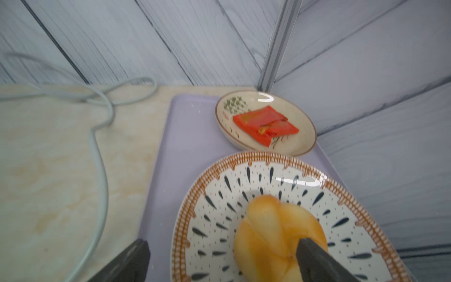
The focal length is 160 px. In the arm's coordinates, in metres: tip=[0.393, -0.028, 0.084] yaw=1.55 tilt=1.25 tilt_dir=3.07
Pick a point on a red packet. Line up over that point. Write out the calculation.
Red packet: at (263, 123)
Spot straight below the gripper: (214, 261)
Offset right in the picture ≈ 0.073 m
Offset up in the picture ≈ 0.182 m
Picture right, in the arm's axes = (cos(yaw), sin(yaw)) = (cos(1.55), sin(1.55)) = (0.021, 1.000)
Picture up, in the arm's axes = (-sin(yaw), cos(yaw)) = (-1.000, 0.021)
Move = offset right × picture right + offset up × picture up = 0.073 × (0.021, 1.000) + 0.182 × (-1.000, 0.021) = (-0.180, 0.077) m
New position = tip + move = (0.393, -0.028) + (-0.180, 0.077) = (0.213, 0.049) m
Length of the move = √((-0.180)² + 0.077²) = 0.196 m
Lined up to begin with (within 0.02 m)? 0.196 ≥ 0.02, so no
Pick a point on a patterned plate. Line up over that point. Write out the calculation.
Patterned plate: at (249, 174)
Spot straight below the gripper: (214, 261)
Offset right in the picture ≈ 0.039 m
Offset up in the picture ≈ 0.086 m
Picture right, in the arm's axes = (cos(yaw), sin(yaw)) = (cos(1.55), sin(1.55)) = (0.021, 1.000)
Picture up, in the arm's axes = (-sin(yaw), cos(yaw)) = (-1.000, 0.021)
Move = offset right × picture right + offset up × picture up = 0.039 × (0.021, 1.000) + 0.086 × (-1.000, 0.021) = (-0.085, 0.041) m
New position = tip + move = (0.393, -0.028) + (-0.085, 0.041) = (0.308, 0.013) m
Length of the move = √((-0.085)² + 0.041²) = 0.094 m
Lined up to begin with (within 0.02 m)? 0.094 ≥ 0.02, so no
